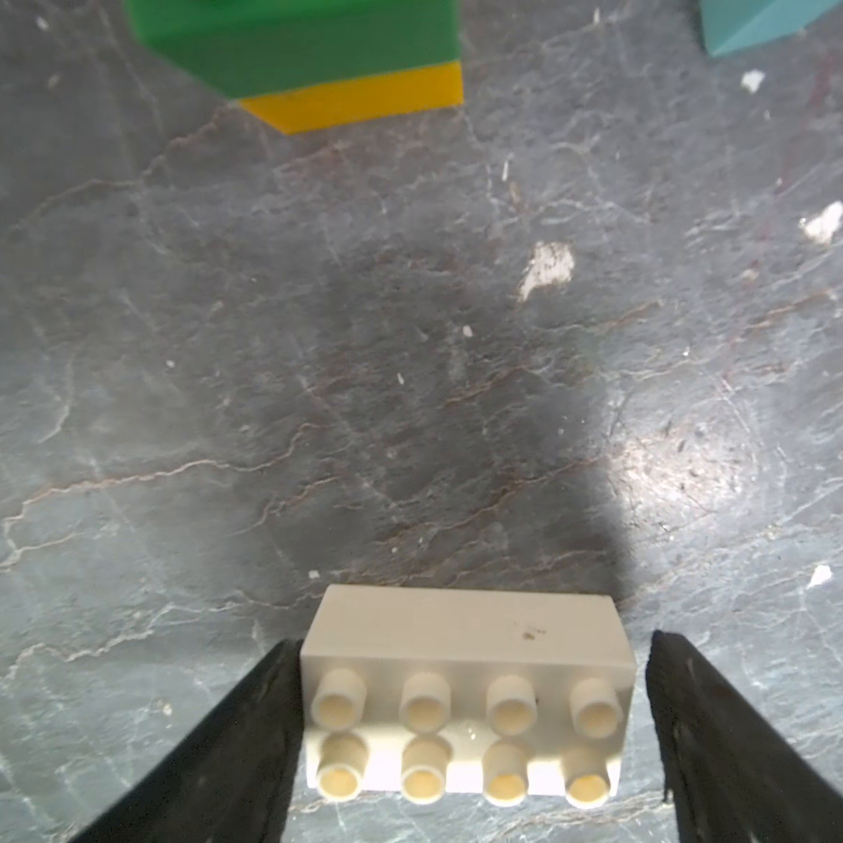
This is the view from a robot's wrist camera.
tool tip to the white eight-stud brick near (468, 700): 0.9cm
